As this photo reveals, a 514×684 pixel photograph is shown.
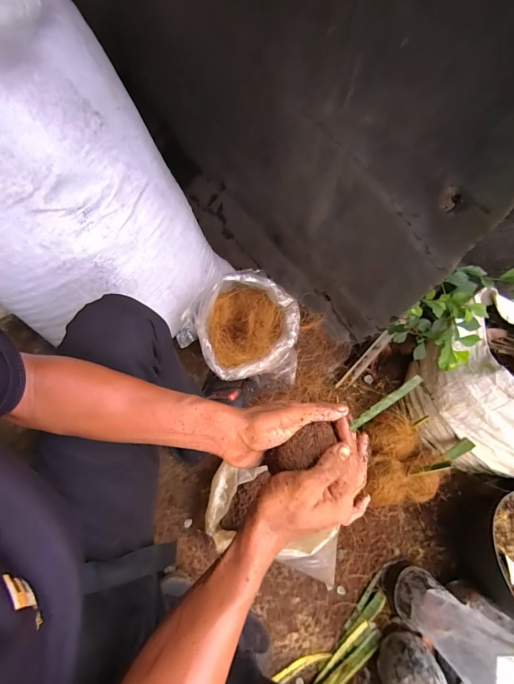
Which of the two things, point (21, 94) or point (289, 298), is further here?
point (289, 298)

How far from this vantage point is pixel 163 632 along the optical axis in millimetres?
274

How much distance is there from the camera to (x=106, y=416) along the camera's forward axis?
307 millimetres

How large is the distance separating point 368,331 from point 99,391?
578 mm

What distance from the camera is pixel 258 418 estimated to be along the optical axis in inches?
12.02

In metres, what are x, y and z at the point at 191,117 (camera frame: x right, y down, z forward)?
(-0.209, -0.703, 0.947)

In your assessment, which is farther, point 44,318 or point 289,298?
point 289,298

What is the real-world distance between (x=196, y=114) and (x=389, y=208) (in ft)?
2.45

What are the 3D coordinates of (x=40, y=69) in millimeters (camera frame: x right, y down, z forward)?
(-313, -393, 425)

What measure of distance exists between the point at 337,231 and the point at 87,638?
0.69 metres

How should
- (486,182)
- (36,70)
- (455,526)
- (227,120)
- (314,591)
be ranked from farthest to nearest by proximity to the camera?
(227,120)
(455,526)
(314,591)
(36,70)
(486,182)

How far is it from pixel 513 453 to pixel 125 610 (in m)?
0.71

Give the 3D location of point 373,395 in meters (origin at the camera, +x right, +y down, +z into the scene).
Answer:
(0.285, 0.131, 0.803)

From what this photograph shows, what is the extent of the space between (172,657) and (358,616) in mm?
529

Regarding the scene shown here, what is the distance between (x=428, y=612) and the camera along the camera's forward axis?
547mm

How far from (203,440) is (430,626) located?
545 mm

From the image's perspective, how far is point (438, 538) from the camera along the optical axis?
0.71m

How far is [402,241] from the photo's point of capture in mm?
523

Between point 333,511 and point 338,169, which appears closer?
point 333,511

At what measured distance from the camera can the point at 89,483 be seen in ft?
1.20

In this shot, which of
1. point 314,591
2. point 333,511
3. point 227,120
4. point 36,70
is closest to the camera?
point 333,511

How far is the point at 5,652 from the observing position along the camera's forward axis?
7.46 inches

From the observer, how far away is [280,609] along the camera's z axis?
639 millimetres
